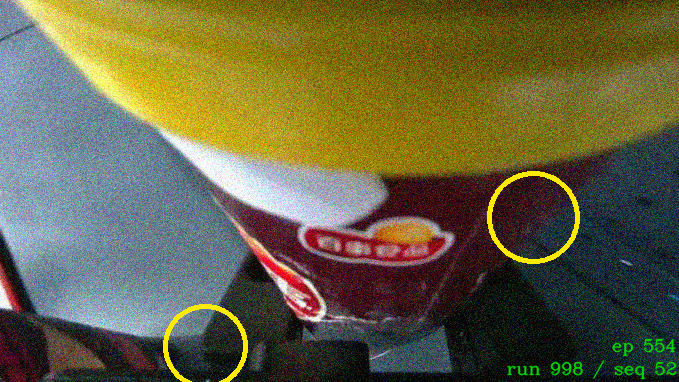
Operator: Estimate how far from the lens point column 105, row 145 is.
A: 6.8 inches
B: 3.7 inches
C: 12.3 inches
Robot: C
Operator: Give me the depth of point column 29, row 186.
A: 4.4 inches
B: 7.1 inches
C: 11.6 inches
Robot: C
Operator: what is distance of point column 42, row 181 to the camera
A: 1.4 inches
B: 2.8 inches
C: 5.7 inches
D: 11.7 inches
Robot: D
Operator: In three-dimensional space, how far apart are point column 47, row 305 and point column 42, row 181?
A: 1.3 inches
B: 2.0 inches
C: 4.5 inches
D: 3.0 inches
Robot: C
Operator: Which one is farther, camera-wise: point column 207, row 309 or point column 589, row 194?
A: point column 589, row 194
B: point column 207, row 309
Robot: B
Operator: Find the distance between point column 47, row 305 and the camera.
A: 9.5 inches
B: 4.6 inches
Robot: A
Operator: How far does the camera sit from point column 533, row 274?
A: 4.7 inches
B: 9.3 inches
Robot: B
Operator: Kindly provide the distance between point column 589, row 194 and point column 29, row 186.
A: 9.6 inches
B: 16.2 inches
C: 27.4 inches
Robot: B
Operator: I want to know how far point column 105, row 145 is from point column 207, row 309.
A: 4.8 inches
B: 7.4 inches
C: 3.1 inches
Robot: B
